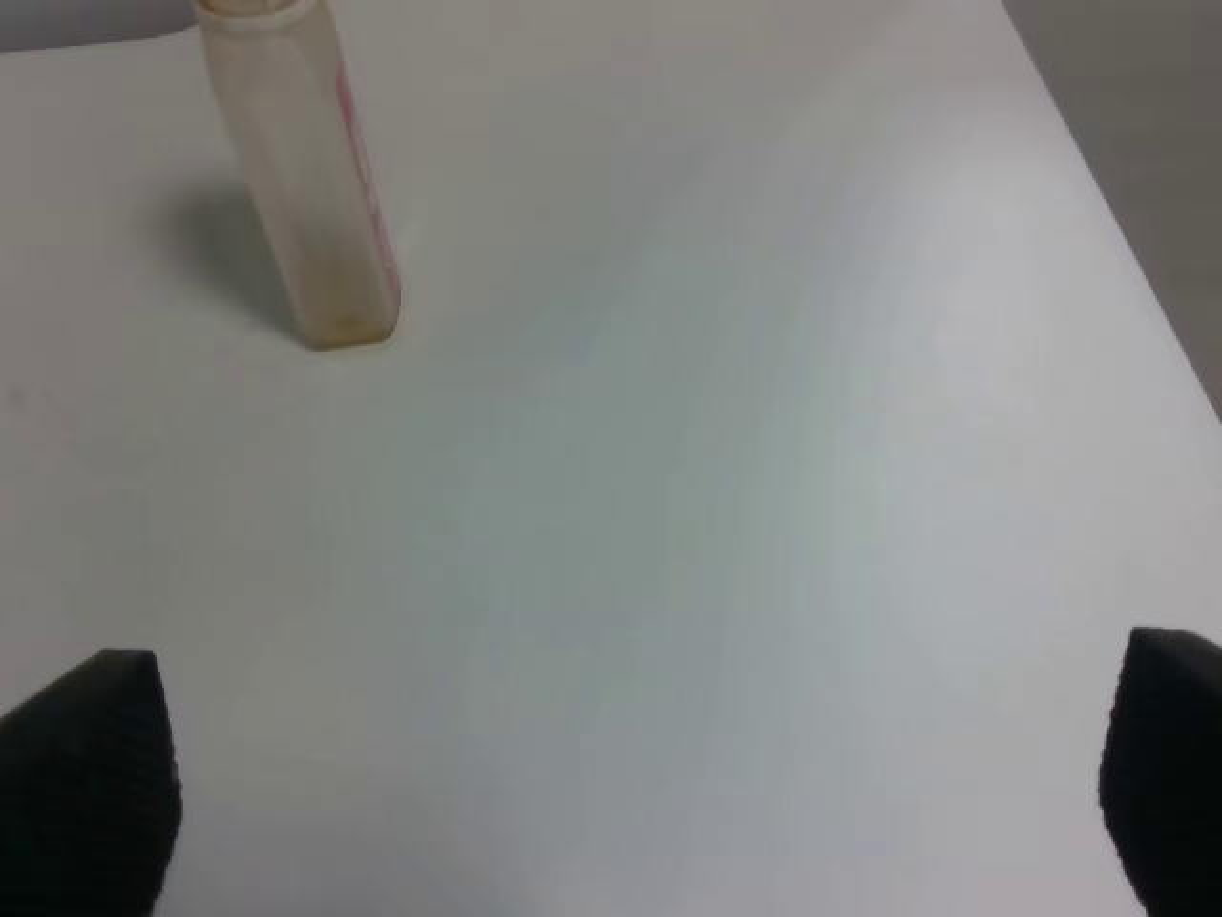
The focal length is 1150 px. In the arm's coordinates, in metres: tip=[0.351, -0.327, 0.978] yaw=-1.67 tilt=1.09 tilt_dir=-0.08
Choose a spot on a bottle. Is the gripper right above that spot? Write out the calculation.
Bottle: pixel (308, 182)
Going straight down, the gripper lands: below the picture
Error right in the picture ≈ -0.111 m
Error up in the picture ≈ 0.274 m
Picture right, in the arm's axes = (cos(yaw), sin(yaw)) = (cos(-1.67), sin(-1.67)) = (-0.099, -0.995)
Picture up, in the arm's axes = (-sin(yaw), cos(yaw)) = (0.995, -0.099)
Move = error right * picture right + error up * picture up = -0.111 * (-0.099, -0.995) + 0.274 * (0.995, -0.099) = (0.284, 0.083) m
Target = tip + move = (0.351, -0.327) + (0.284, 0.083) = (0.635, -0.244) m
Length of the move = sqrt(0.284^2 + 0.083^2) = 0.296 m
Lined up (within 0.02 m)? 0.296 >= 0.02, so no
